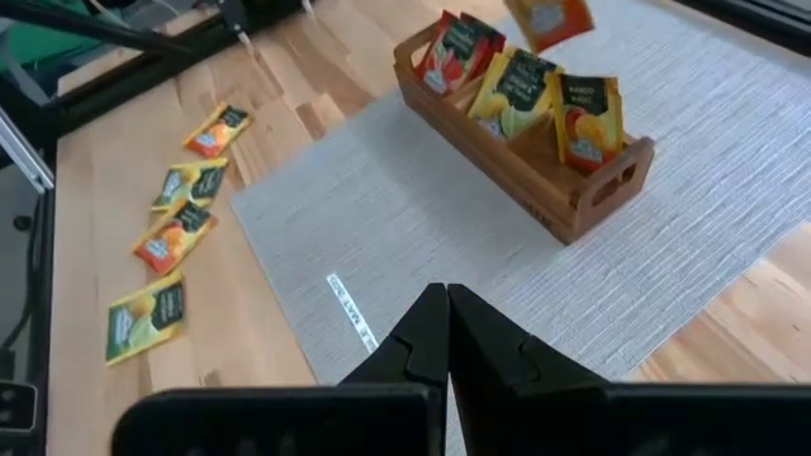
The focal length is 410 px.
Does the mango packet at <145, 316> stay within the width that fits between gripper fingers opened to 200 millimetres? (Y/N)

Y

Across the image, toward the mango packet at <145, 316>, which way does the yellow-red tea packet at <587, 100> need to go? Left or right?

left

Direction in the image for moving the yellow-red tea packet at <587, 100> to the mango packet at <145, 316>? Answer up or down.

down

